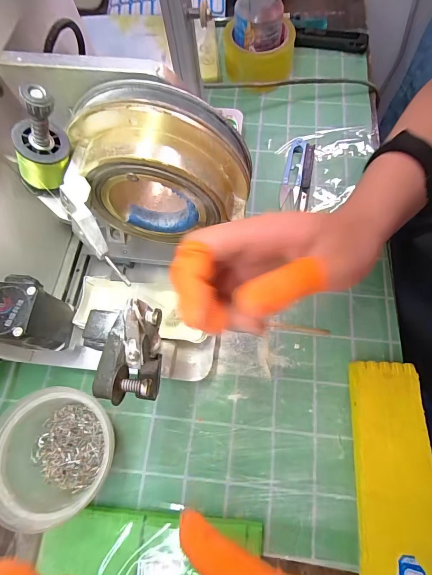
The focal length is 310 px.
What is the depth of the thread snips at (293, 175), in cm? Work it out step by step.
Edge pixels: (295, 139), (292, 210)
Actual span ≈ 9.0 cm
Apparent span = √((295 - 292)² + (210 - 139)²) = 71 px
Depth = focal length × actual span / apparent span = 310 × 9.0 / 71 = 39.3 cm
